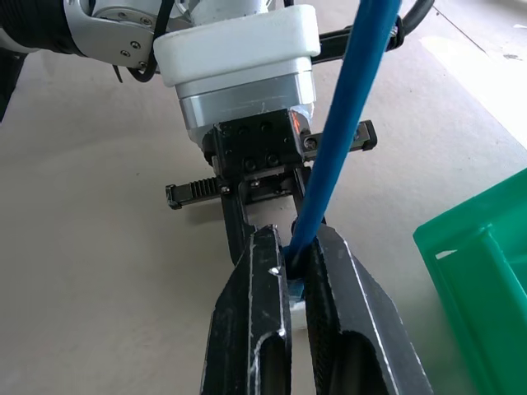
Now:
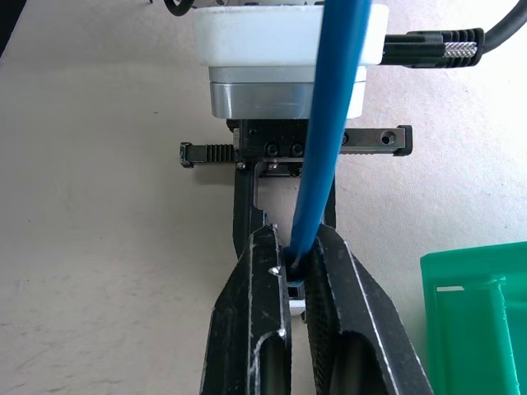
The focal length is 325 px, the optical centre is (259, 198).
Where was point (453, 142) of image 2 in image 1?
[413, 135]
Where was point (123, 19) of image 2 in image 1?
[96, 106]
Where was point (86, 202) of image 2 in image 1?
[85, 269]
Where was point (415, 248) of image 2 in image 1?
[408, 233]
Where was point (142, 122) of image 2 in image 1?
[126, 185]
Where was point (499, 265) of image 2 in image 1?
[482, 215]
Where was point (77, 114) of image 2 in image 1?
[65, 193]
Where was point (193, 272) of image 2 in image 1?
[200, 310]
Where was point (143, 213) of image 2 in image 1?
[141, 266]
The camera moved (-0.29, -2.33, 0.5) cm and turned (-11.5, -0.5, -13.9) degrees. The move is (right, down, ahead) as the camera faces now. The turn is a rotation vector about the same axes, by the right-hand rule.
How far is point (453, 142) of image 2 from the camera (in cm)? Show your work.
Same point in image 1: (413, 135)
Lens distortion: small
Corrected for the turn = (413, 135) rotated by (11.5, 0.5, 13.9) degrees = (444, 106)
Shift in y = 106 - 142 = -36 px
Pixels from centre = 106 - 198 = -92 px
Depth = (focal length * move down - pixels from centre * move ahead) / shift = (325 * (-2.33) - (-92) * 0.5) / (-36) = (-757.25 - (-46)) / (-36) = -711.25 / (-36) = 19.8 cm
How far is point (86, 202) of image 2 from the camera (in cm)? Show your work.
Same point in image 1: (85, 269)
Lens distortion: small
Corrected for the turn = (85, 269) rotated by (11.5, 0.5, 13.9) degrees = (86, 161)
Shift in y = 161 - 202 = -41 px
Pixels from centre = 161 - 198 = -37 px
Depth = (focal length * move down - pixels from centre * move ahead) / shift = (325 * (-2.33) - (-37) * 0.5) / (-41) = (-757.25 - (-18.5)) / (-41) = -738.75 / (-41) = 18.0 cm
